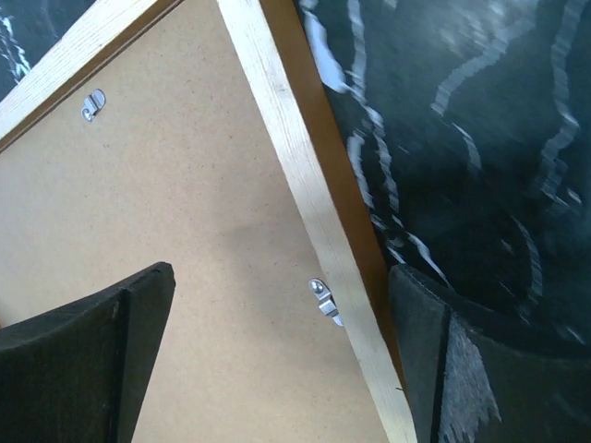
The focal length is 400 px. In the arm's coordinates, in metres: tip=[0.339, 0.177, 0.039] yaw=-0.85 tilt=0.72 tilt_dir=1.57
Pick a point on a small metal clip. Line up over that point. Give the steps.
Small metal clip: at (95, 101)
Going straight down, the gripper lands at: (304, 252)
Gap right in the image: about -0.117 m
Gap up in the image: about 0.053 m
Image right, in the arm's axes = (cos(yaw), sin(yaw)) = (cos(-0.85), sin(-0.85)) = (0.660, -0.751)
Image up, in the arm's axes = (-sin(yaw), cos(yaw)) = (0.751, 0.660)
Move = gap right * image right + gap up * image up = -0.117 * (0.660, -0.751) + 0.053 * (0.751, 0.660) = (-0.037, 0.123) m
Target = tip + move = (0.339, 0.177) + (-0.037, 0.123) = (0.302, 0.300) m
Length of the move = sqrt((-0.037)^2 + 0.123^2) = 0.128 m
Lined up before moving (within 0.02 m)? 0.128 >= 0.02, so no
